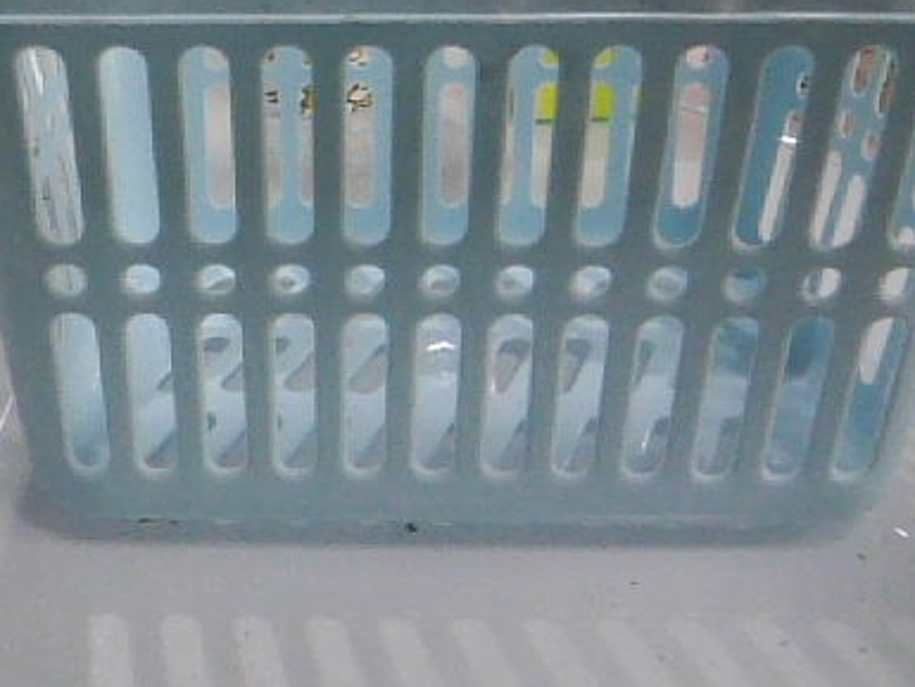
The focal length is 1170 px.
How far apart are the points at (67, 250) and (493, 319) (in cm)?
10.9
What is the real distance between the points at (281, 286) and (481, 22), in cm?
8.6
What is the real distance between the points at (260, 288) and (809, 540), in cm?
18.0
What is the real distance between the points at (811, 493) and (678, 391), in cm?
5.4
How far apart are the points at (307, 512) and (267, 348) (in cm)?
7.0
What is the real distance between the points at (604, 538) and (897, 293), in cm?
10.9
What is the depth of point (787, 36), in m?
0.27
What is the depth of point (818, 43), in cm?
26.6
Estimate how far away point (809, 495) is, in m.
0.33
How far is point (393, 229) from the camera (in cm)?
28.9
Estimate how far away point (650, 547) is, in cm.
33.8
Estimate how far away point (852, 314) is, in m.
0.30
